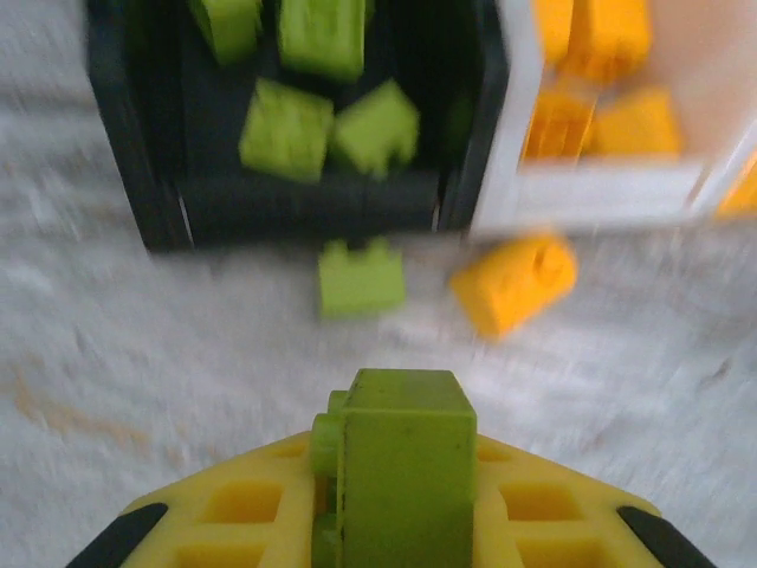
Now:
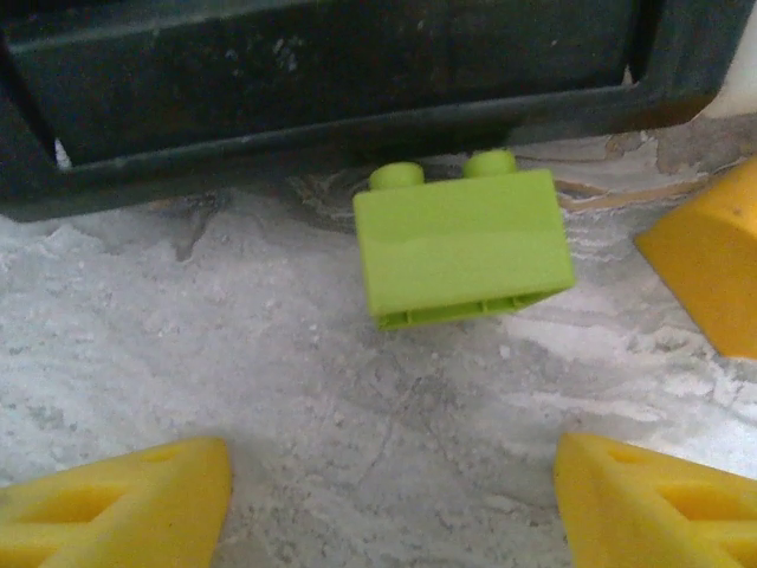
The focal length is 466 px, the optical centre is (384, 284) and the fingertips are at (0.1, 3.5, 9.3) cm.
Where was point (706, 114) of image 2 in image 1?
[467, 232]
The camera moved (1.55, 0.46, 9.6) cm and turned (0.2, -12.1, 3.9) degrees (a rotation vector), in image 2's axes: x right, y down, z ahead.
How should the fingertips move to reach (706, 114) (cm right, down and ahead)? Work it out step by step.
Match in image 1: (467, 232)
Lens distortion: small
Corrected for the turn = (467, 232) rotated by (-0.2, 12.1, -3.9) degrees = (570, 221)
Parallax in x = 570 - 706 = -136 px
Pixels from centre = 570 - 384 = 186 px
Depth = (focal length × move right - pixels from centre × move ahead) / parallax = (466 × 1.55 - 186 × 9.6) / (-136) = (722.3 - 1785.6) / (-136) = -1063.3 / (-136) = 7.8 cm
Right of the camera = (x - centre x) × depth / focal length = (706 - 384) × 7.8 / 466 = 5.4 cm
Down from the camera = (y - centre y) × depth / focal length = (114 - 284) × 7.8 / 466 = -2.8 cm
From the fingertips = (right, down, depth) - fingertips = (5.4, -2.8, 7.8) - (0.1, 3.5, 9.3) = (5.3, -6.3, -1.5) cm
Would the fingertips close on that exact spot? no
